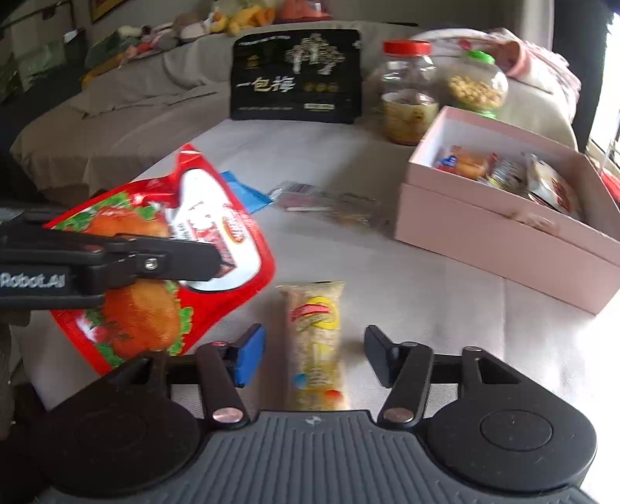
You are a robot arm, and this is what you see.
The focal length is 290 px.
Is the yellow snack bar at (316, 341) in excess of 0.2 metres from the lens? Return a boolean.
False
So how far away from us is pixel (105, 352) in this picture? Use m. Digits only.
0.101
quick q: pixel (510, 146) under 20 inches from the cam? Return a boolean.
True
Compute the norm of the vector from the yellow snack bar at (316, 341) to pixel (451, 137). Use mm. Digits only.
302
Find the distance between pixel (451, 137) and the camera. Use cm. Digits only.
30.5
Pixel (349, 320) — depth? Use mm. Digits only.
181
